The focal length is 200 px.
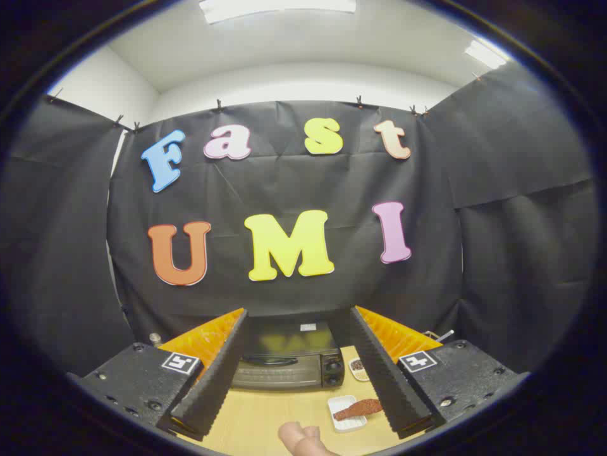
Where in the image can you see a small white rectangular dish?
(343, 425)

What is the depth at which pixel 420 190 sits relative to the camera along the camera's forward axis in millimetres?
904

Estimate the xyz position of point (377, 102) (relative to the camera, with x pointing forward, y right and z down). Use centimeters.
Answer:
(104.8, 50.6, -97.7)

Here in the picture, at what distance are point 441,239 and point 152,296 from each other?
55.38 inches

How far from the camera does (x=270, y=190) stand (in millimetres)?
837

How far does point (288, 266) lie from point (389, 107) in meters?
1.303

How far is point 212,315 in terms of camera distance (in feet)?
2.268

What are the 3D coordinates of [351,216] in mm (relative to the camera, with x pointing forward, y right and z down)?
(847, 202, -54)

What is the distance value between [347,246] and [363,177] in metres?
0.375

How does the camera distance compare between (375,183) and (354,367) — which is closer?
(354,367)

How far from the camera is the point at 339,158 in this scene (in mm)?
896

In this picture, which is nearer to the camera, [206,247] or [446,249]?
[206,247]

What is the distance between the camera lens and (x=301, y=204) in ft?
2.777

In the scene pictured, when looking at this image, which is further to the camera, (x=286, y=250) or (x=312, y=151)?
(x=312, y=151)

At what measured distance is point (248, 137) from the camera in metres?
0.862

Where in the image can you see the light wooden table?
[263, 417]

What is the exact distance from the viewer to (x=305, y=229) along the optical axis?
82.4cm

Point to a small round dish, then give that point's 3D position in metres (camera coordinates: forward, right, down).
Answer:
[358,369], at (0.484, 0.181, 0.526)

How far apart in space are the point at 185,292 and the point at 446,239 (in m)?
1.262

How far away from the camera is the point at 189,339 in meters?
0.085

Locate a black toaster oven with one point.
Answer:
(288, 358)
